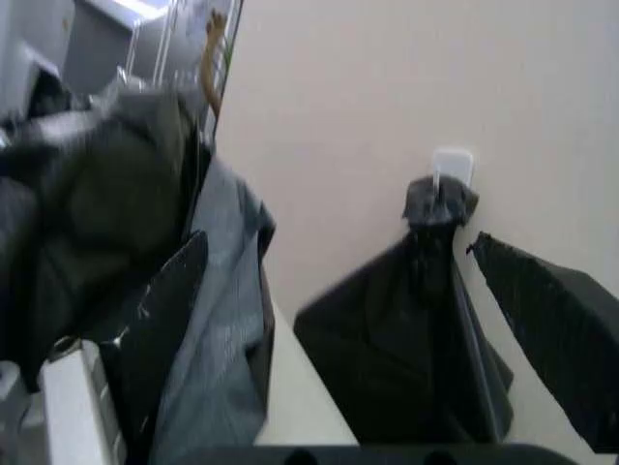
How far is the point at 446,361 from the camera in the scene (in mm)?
321

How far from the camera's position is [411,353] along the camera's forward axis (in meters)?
0.353

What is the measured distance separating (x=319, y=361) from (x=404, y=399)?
11.3cm

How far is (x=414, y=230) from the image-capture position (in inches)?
14.47

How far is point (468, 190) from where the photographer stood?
1.115 feet

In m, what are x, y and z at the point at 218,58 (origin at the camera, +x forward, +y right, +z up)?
(1.231, -0.348, 0.521)

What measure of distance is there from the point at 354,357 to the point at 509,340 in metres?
0.170

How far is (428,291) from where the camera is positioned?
0.348 meters

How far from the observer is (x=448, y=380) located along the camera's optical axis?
12.44 inches

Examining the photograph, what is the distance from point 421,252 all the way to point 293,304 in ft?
0.857

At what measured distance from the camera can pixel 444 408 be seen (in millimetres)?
315

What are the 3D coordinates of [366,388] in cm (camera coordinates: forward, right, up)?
(38.1, 7.2, -14.0)

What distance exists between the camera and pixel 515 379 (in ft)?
1.054

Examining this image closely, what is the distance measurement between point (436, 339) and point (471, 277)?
0.246 feet

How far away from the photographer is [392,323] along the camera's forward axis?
372 millimetres

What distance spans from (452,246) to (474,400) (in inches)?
4.79

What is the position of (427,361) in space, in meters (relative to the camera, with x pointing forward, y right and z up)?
(0.340, 0.132, -0.103)

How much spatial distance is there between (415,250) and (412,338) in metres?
0.076
